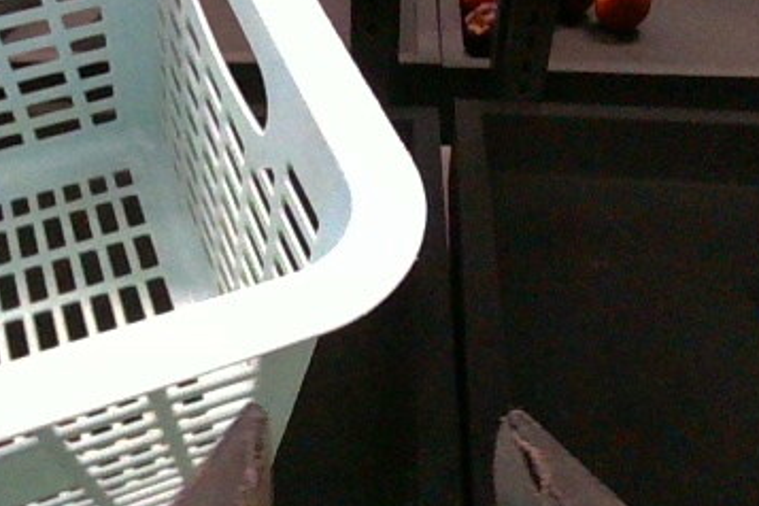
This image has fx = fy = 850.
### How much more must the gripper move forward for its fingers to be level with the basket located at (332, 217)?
11.9 centimetres or so.

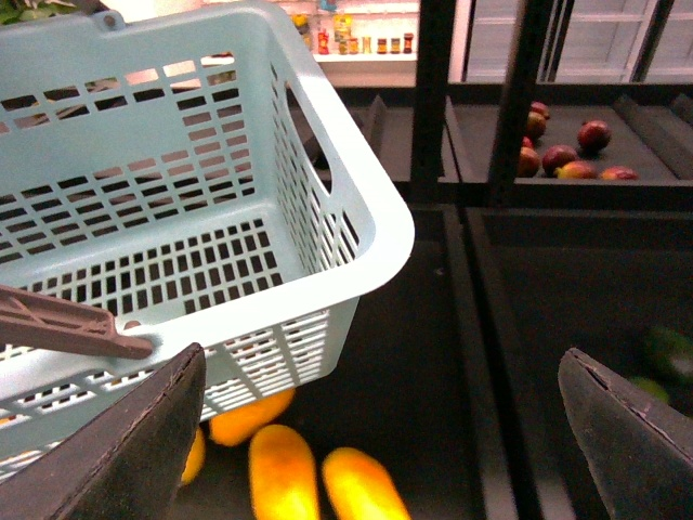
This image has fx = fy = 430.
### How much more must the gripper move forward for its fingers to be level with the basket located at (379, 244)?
9.3 centimetres or so.

